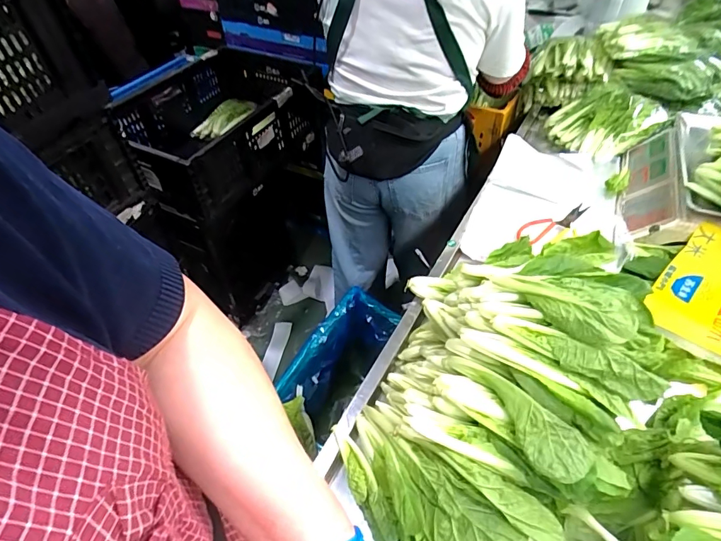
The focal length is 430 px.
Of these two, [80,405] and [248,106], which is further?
[248,106]

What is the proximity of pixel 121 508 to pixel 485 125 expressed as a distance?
112.7cm

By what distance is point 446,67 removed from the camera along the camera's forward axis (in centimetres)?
83.6

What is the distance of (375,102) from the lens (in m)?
0.905

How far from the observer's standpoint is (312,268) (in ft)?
5.908

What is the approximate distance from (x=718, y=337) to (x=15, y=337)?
0.757m

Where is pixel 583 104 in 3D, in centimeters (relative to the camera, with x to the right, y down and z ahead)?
(49.0, -36.3, 95.4)

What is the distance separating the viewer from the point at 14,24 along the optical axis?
0.625 metres

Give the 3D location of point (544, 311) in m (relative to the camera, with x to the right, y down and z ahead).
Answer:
(0.191, 0.043, 0.452)

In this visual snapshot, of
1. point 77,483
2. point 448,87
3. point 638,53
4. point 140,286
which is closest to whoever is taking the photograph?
point 77,483

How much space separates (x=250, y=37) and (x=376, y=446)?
1.392 meters

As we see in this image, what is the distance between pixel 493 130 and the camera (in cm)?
113.6

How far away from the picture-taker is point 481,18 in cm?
76.4

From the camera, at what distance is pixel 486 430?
0.455m

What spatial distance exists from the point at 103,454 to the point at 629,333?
44.2 cm

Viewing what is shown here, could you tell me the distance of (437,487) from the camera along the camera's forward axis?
1.475 feet

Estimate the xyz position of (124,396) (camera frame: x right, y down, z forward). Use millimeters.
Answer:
(-112, 60, 205)

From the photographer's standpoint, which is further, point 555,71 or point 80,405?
point 555,71

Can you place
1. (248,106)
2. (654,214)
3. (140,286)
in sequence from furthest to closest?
1. (248,106)
2. (654,214)
3. (140,286)

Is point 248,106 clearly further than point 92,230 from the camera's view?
Yes

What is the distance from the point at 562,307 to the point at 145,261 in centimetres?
38.5

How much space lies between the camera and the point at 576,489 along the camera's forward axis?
0.408 meters

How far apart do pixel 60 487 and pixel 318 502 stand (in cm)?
17.2
